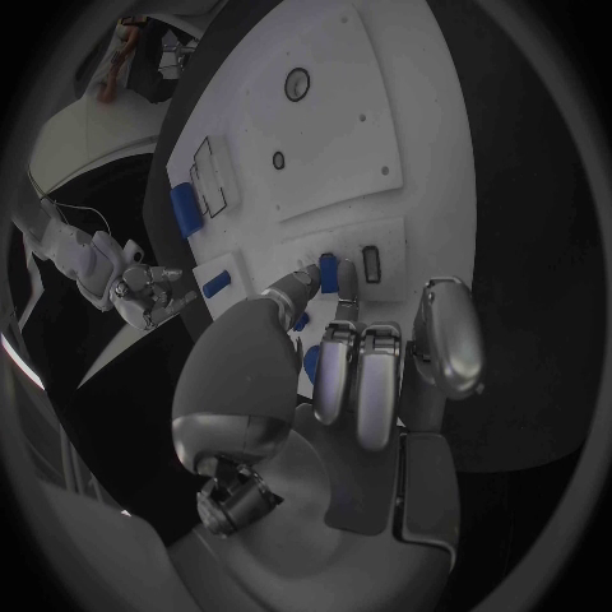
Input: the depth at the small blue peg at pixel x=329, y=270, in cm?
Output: About 13.2 centimetres.
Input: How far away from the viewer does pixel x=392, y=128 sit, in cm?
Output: I'd say 7.6 centimetres.
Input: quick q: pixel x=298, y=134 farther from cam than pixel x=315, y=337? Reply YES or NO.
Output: NO
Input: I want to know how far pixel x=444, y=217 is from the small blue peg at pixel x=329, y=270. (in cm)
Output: It's about 8.9 centimetres.
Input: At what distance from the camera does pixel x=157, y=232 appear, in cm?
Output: Pixel x=157, y=232 sits about 38.3 centimetres away.
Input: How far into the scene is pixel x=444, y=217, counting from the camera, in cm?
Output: Pixel x=444, y=217 sits about 8.9 centimetres away.
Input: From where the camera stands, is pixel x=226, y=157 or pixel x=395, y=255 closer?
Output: Going with pixel x=395, y=255.
